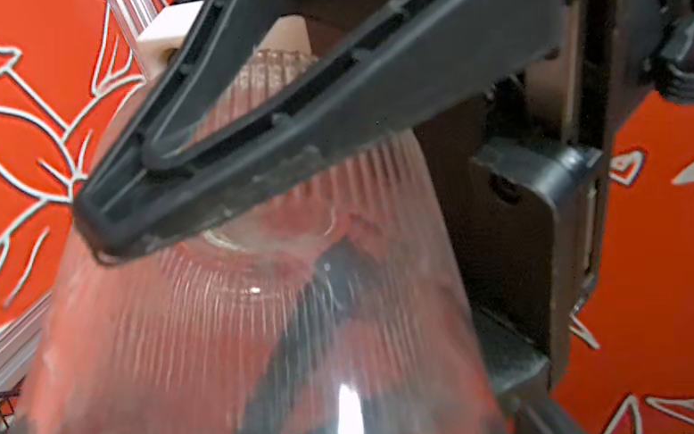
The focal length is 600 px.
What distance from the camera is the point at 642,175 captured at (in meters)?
0.63

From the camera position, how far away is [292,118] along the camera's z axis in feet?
0.31

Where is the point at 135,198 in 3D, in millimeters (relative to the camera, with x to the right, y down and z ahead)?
(-34, -3, 92)

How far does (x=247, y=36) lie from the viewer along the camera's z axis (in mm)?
120

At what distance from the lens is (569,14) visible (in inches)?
4.71

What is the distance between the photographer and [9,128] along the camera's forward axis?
522 mm

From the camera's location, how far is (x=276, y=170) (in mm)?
95

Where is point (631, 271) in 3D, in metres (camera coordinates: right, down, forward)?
(0.282, 0.042, 0.688)

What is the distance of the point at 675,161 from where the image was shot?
0.62 meters

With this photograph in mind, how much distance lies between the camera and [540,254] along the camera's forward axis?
0.14 metres

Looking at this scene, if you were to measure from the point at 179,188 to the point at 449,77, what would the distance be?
0.157 ft

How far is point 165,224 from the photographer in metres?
0.09

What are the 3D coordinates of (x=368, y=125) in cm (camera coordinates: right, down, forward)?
(0.3, -1.4, 9.9)
